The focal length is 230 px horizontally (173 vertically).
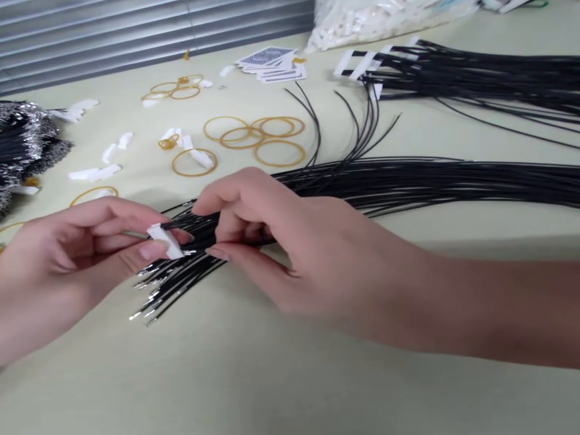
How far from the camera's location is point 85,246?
0.11m

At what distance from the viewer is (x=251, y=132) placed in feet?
0.72

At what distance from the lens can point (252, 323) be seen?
13.0 cm

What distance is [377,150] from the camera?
0.21 m

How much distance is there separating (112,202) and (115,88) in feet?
1.15

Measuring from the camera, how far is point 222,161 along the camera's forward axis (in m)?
0.20

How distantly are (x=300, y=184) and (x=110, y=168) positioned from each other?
17.4 centimetres

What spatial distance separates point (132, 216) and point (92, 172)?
124mm

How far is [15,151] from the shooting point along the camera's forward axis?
142 mm

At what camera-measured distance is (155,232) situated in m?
0.11

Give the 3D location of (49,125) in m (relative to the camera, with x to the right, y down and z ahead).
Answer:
(-0.282, -0.147, 0.184)

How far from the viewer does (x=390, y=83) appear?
261 millimetres

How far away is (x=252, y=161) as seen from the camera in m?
0.20

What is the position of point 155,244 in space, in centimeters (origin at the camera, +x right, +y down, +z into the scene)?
(-7.4, 2.2, 11.4)

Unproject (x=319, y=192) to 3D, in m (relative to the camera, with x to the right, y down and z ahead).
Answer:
(0.018, -0.023, 0.173)

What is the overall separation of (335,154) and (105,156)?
21.7cm
